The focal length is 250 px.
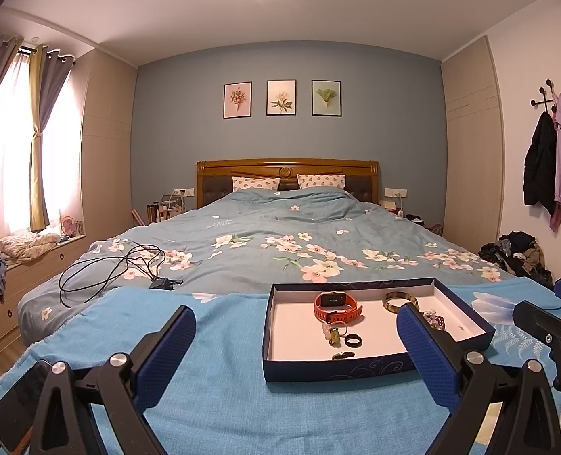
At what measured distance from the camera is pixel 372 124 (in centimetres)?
223.5

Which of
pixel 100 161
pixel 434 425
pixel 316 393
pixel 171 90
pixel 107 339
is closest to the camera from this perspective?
pixel 434 425

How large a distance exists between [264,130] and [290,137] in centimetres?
26.7

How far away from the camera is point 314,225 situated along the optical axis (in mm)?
1359

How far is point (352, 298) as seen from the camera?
36.0 centimetres

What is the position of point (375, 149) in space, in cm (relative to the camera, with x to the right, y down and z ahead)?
(94.0, -79.2, 228.8)

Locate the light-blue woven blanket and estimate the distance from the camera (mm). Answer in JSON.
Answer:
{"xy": [228, 412], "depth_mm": 180}

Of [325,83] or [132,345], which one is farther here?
[325,83]

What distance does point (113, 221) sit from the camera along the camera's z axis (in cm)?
227.7

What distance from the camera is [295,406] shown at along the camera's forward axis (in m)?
0.190

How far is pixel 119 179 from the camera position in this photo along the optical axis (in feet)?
7.689

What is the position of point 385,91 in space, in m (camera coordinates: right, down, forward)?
(1.065, -1.439, 2.147)

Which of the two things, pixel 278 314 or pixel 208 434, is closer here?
pixel 208 434

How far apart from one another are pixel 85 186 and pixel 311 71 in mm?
2505

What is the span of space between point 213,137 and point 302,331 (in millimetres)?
2448

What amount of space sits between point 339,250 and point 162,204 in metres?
2.154

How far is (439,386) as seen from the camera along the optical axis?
0.057 m

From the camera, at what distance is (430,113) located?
213.4cm
